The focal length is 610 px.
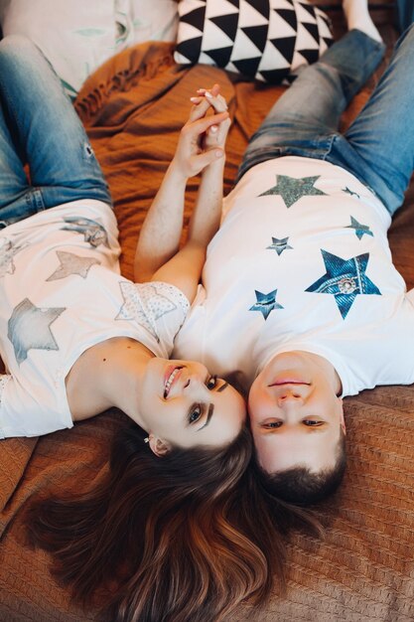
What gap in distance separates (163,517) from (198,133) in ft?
2.45

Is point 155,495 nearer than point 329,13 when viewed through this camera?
Yes

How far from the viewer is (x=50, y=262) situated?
1224 millimetres

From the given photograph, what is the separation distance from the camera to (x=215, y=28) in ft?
5.56

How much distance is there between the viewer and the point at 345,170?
1397 mm

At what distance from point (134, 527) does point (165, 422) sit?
187mm

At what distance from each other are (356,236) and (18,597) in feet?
2.96

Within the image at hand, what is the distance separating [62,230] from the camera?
1.31m

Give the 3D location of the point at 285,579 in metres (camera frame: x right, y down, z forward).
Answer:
(0.12, 0.42, 0.96)

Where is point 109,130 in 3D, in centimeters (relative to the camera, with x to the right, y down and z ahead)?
(-27, -49, 167)

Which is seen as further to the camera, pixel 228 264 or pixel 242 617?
pixel 228 264

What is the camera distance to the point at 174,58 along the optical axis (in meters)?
1.77

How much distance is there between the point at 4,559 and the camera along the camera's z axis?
1.03 metres

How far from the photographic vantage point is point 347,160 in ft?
4.61

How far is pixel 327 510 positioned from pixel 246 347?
1.10 ft

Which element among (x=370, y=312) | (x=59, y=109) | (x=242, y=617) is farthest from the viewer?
(x=59, y=109)

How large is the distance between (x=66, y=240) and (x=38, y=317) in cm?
21

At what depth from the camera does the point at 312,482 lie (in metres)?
1.01

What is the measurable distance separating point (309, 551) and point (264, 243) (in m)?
0.58

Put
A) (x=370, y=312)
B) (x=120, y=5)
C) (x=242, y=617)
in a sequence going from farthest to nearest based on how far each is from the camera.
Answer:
(x=120, y=5) → (x=370, y=312) → (x=242, y=617)

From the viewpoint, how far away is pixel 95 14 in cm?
166

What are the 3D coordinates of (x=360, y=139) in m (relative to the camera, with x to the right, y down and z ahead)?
(0.36, -0.40, 1.43)
